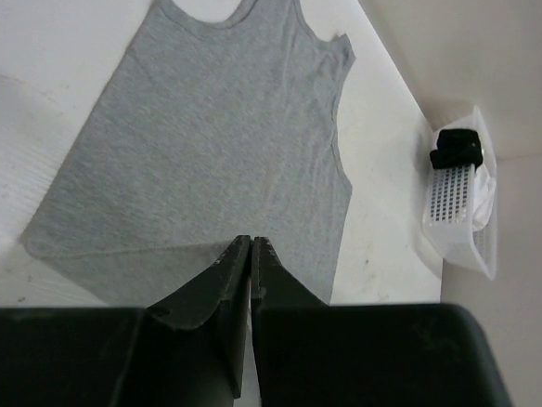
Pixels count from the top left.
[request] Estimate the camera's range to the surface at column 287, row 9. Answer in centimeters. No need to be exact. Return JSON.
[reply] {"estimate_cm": 48}
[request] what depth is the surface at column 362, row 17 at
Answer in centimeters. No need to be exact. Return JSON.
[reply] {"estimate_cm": 65}
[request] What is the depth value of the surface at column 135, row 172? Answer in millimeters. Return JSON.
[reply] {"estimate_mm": 299}
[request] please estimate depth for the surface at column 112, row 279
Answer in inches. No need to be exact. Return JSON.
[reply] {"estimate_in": 11}
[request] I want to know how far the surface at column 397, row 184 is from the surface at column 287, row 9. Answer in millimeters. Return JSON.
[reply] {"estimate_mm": 391}
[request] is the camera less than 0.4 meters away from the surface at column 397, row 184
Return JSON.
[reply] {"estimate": false}
